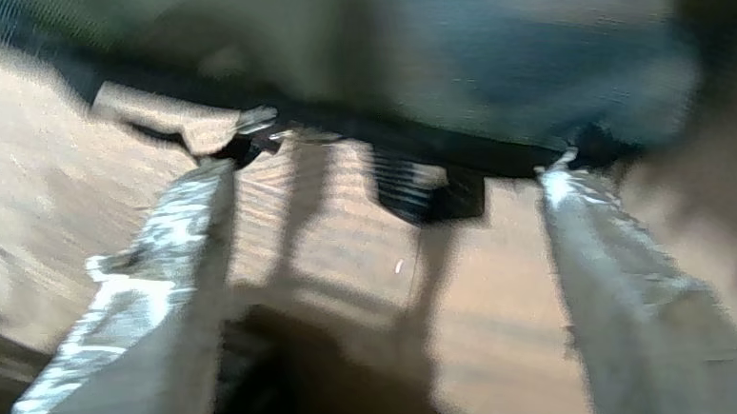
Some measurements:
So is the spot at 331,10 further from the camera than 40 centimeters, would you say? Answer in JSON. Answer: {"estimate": false}
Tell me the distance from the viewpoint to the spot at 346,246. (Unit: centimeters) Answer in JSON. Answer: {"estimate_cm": 41.2}
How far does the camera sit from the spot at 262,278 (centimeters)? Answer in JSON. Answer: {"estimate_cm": 45.1}
